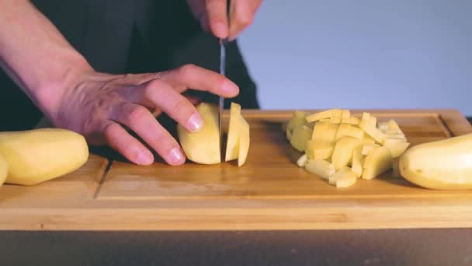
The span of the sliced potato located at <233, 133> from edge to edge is 11 mm.
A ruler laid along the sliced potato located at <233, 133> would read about 56 mm.
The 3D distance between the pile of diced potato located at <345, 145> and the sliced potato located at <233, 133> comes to 109 mm.
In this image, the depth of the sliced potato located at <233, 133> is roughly 979 mm.
